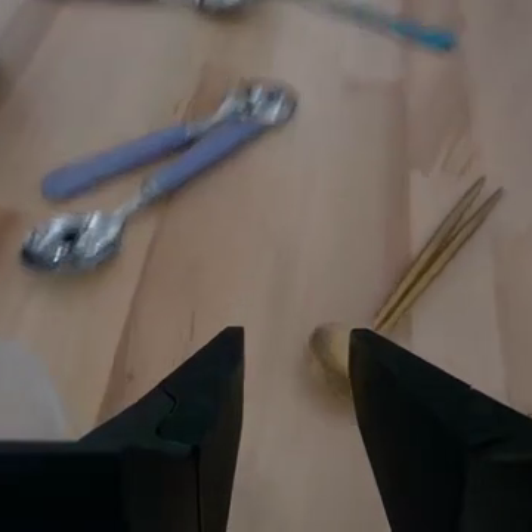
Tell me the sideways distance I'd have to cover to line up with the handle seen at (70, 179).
Best guess: 11.3cm left.
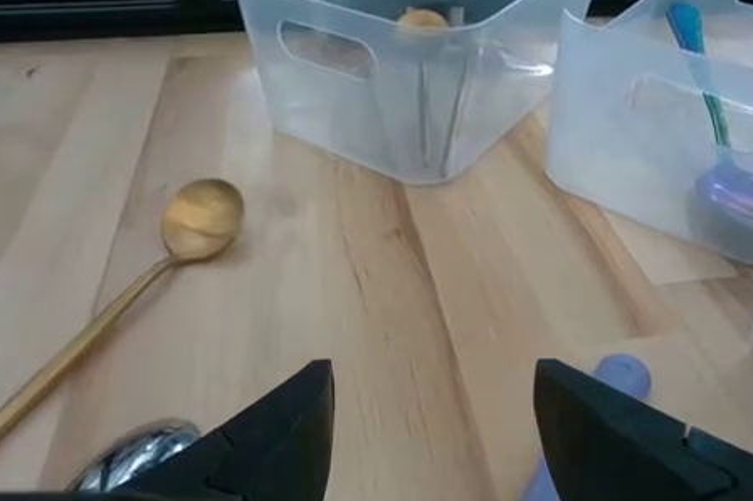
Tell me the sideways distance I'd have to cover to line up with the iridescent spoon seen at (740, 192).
Best guess: 13.2cm right.
